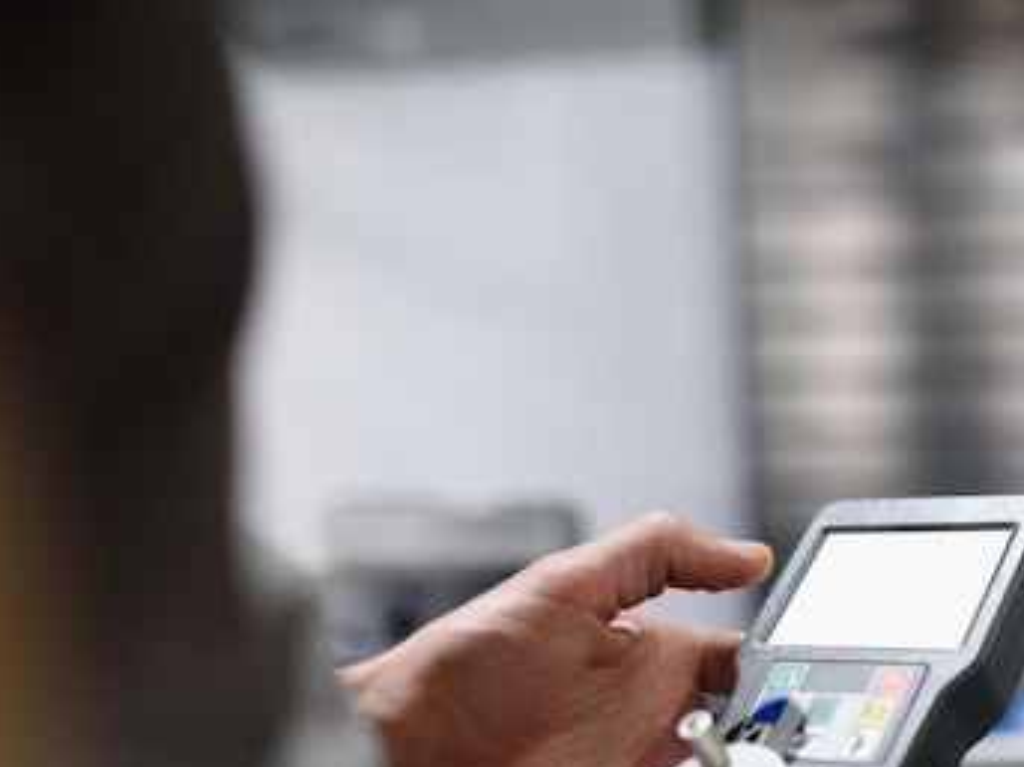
From the lens, the handheld control pendant is about eight hundred fifty-seven millimetres away.
Along its longest axis, the white blank screen measures eighty-two millimetres.
The distance between the camera and the white blank screen comes out to eight hundred ninety-seven millimetres.
